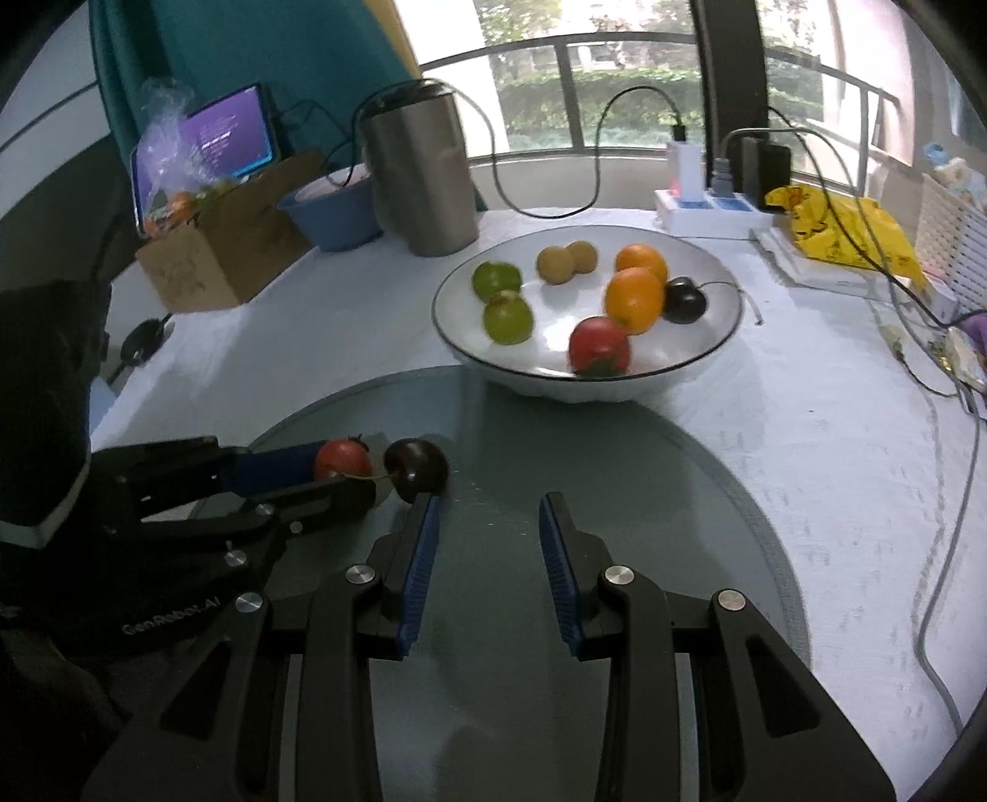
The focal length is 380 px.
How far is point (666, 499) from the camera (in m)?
0.13
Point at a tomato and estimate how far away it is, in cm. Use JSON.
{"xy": [342, 459], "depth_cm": 14.7}
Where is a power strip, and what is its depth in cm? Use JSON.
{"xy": [710, 207], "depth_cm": 26.2}
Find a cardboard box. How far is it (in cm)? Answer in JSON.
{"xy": [203, 247], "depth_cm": 30.8}
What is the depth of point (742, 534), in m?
0.11
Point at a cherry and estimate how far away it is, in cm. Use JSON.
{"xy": [416, 470], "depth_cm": 14.3}
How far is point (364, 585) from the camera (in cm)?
7.2
